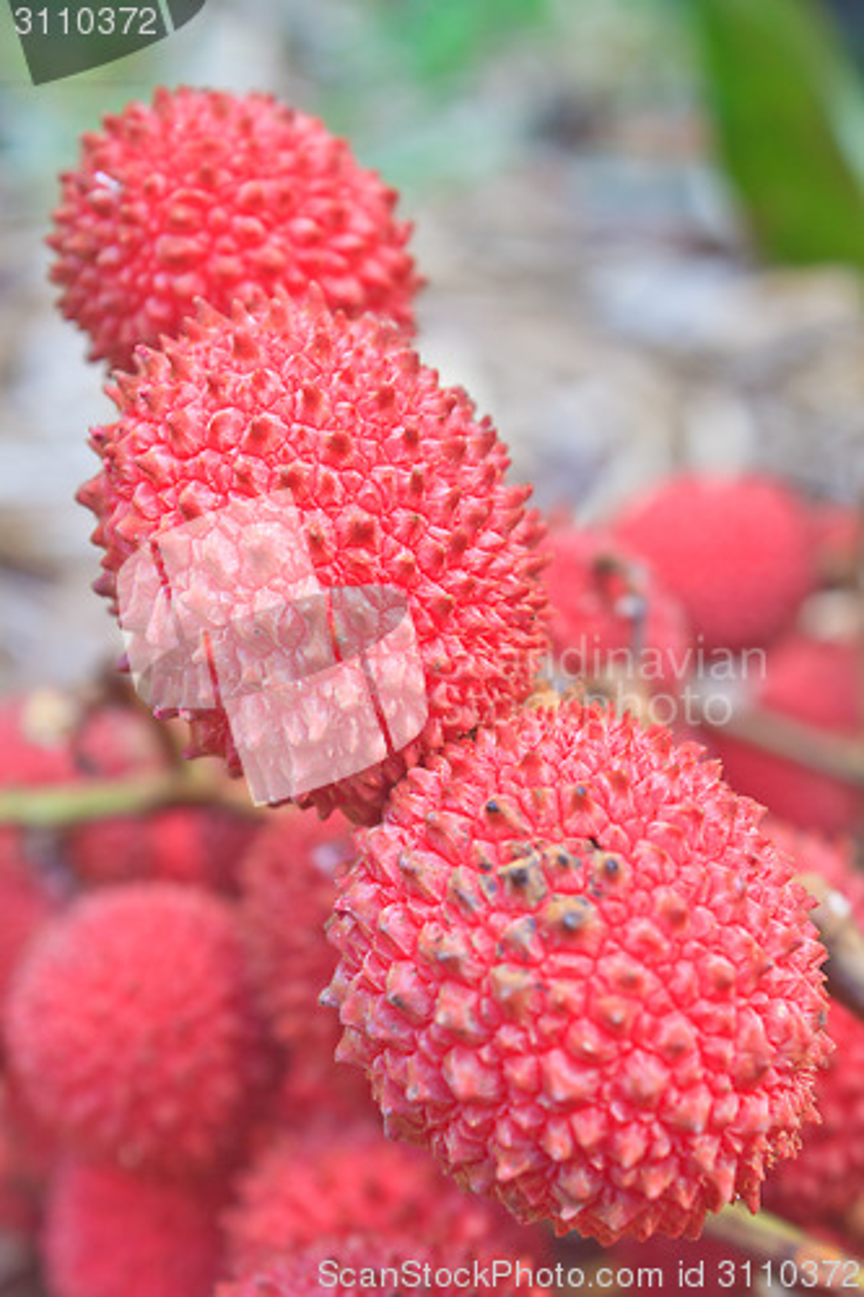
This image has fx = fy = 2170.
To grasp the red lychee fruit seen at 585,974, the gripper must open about 30 mm.
